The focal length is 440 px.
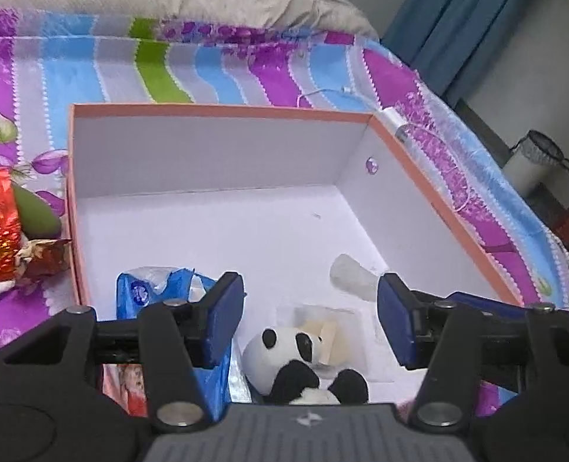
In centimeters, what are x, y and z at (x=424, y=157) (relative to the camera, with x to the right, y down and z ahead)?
(22.2, -11.4, 66.8)

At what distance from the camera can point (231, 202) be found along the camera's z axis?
1.612 feet

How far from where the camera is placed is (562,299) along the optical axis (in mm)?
579

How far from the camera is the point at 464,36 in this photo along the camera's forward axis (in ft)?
6.52

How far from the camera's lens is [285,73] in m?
0.71

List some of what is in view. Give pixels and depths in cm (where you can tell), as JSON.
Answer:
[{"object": "panda plush", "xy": [295, 368], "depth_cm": 31.8}, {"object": "blue tissue pack", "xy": [160, 291]}, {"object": "orange-rimmed white box", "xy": [219, 113], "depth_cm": 41.1}]

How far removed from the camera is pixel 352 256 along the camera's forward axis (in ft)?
1.64

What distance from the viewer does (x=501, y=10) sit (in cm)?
181.5

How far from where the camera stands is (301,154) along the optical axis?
500 mm

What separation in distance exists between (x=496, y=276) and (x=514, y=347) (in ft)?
1.04

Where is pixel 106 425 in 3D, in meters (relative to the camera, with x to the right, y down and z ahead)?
(-0.026, 0.029, 0.057)

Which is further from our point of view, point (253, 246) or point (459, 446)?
point (253, 246)

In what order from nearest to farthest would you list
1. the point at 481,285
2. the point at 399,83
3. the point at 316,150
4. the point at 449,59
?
the point at 481,285, the point at 316,150, the point at 399,83, the point at 449,59

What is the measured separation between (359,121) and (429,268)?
0.19 metres

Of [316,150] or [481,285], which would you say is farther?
[316,150]

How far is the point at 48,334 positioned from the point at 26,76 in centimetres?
53.0

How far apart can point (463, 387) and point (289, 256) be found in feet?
1.33

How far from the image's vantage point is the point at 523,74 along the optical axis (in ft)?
6.44
